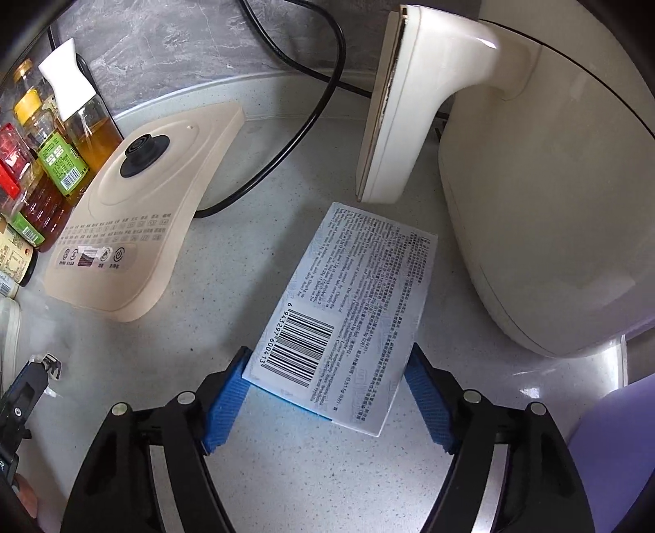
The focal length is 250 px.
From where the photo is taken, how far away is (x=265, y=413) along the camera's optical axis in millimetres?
111

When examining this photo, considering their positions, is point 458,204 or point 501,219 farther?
point 458,204

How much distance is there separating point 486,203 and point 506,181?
20 mm

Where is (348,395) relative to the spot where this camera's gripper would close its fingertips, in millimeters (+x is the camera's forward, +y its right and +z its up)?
(-34, 8, -10)

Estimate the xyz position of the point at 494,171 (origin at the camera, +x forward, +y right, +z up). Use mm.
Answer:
(90, 78, 50)

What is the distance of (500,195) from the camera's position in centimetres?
9.0

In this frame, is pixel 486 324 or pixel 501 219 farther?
pixel 486 324

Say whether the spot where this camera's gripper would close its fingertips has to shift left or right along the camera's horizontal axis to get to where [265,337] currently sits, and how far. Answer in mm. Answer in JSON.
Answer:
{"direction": "left", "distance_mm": 27}

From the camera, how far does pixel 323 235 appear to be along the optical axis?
4.93 inches

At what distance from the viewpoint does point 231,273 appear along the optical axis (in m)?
0.145

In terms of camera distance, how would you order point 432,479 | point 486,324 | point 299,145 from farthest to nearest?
1. point 299,145
2. point 486,324
3. point 432,479

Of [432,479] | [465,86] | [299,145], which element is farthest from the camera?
[299,145]

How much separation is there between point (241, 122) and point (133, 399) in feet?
0.787

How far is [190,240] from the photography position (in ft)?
0.514

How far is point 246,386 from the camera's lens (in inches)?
4.12

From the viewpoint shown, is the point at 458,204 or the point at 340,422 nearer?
the point at 340,422

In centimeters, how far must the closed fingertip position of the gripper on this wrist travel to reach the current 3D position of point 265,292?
4.8

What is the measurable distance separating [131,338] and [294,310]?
119 millimetres

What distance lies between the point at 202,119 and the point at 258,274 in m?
0.174

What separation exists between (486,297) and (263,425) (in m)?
0.135

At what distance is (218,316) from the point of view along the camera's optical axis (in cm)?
13.3

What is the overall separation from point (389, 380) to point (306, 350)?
37mm

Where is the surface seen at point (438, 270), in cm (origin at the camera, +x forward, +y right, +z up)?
(14.2, 6.8, 0.6)

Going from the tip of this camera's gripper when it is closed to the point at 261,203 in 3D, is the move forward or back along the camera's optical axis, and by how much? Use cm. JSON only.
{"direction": "forward", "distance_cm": 3.8}

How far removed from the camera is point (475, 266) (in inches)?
4.76

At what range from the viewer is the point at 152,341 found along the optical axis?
126 mm

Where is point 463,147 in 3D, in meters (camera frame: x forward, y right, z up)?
(0.115, 0.079, 0.077)
